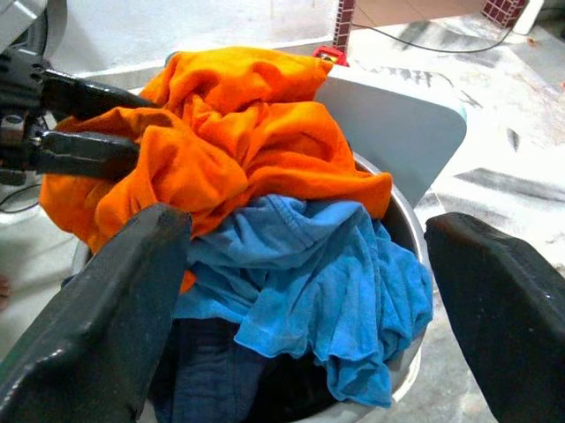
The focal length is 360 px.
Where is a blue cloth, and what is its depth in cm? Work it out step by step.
Pixel: (311, 275)
Opposite edges: (273, 356), (352, 201)
Apparent size = √((352 − 273)² + (356 − 201)²) = 174 px
Actual size ≈ 12.2 cm
Distance = focal length × actual size ÷ apparent size = 360 × 12.2 ÷ 174 = 25.2 cm
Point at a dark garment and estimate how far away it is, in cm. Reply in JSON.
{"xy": [207, 376], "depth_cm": 24.9}
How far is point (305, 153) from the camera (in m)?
0.269
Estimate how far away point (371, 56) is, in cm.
147.2
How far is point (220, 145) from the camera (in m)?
0.224
